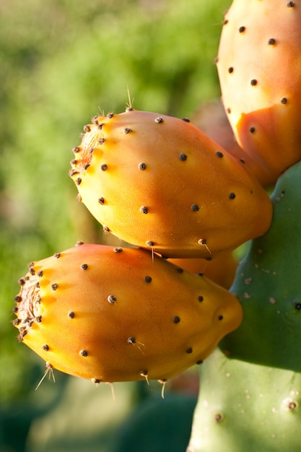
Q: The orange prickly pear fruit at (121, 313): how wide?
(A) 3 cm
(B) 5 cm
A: (B)
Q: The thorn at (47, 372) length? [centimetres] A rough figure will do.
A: 1 cm
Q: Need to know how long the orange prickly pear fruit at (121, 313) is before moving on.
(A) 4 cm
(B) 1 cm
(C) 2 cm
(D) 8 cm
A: (D)
